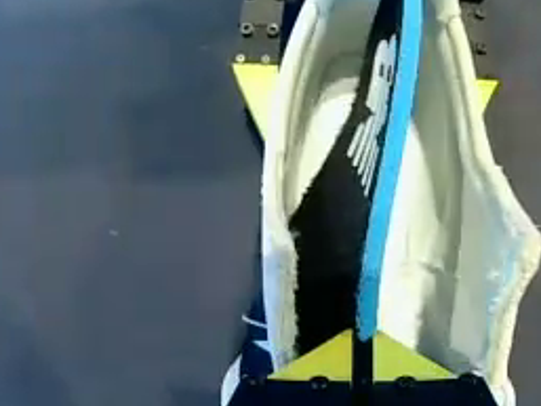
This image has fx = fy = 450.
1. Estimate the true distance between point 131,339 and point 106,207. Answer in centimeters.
around 7.0 cm
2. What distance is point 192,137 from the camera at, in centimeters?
around 23.4 cm
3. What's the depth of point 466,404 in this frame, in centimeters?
around 7.6 cm
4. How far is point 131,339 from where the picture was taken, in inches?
around 8.2 in
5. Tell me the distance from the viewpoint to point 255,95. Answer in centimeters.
around 18.3 cm
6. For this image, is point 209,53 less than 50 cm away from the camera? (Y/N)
Y
